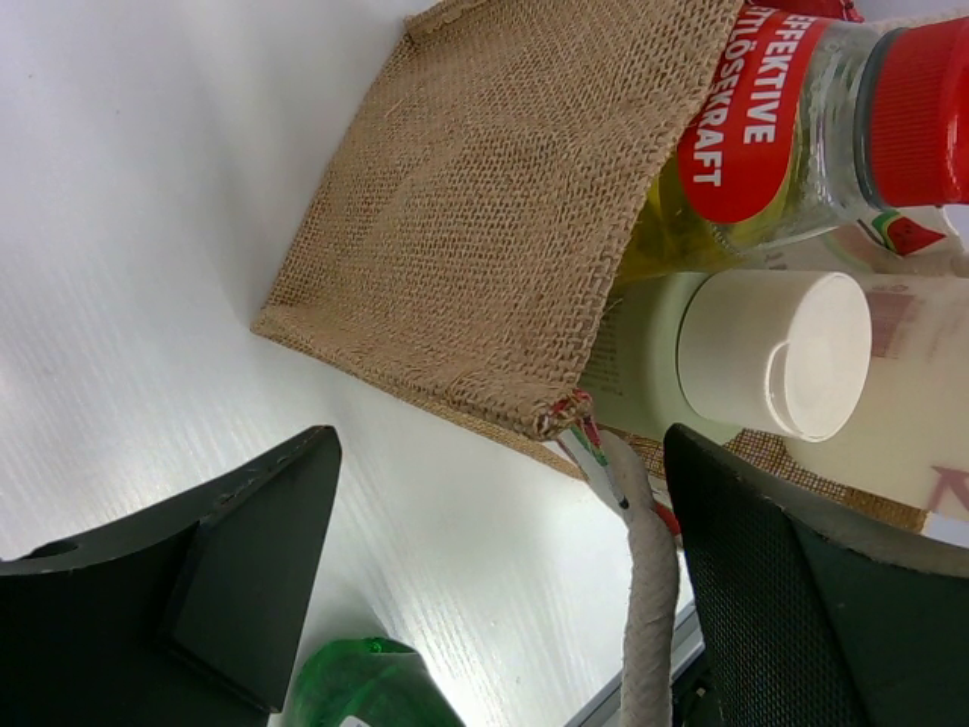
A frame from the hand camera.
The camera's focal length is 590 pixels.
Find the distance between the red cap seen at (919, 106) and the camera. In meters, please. I'd say 0.096 m.
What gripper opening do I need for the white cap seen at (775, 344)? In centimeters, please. Just about 5.5 cm.
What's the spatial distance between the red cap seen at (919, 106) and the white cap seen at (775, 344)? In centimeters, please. It comes to 6.6 cm.
